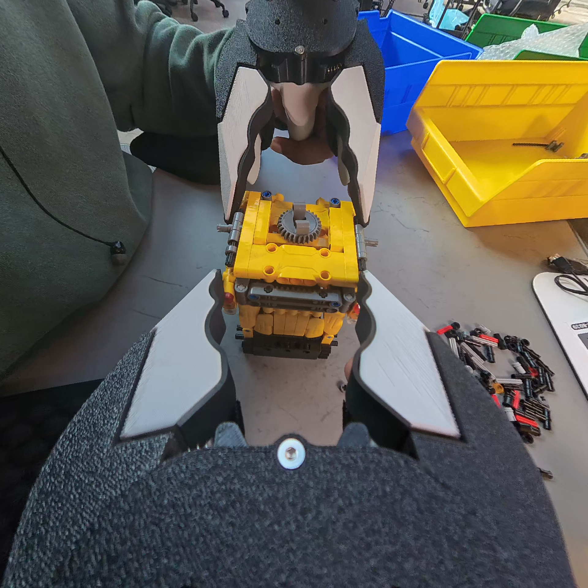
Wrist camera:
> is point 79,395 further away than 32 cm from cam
no
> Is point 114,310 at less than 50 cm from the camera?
yes
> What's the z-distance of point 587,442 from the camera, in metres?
0.20 m
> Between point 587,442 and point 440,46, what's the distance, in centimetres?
59 cm
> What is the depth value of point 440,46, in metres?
0.42 m
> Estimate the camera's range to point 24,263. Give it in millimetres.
163 mm
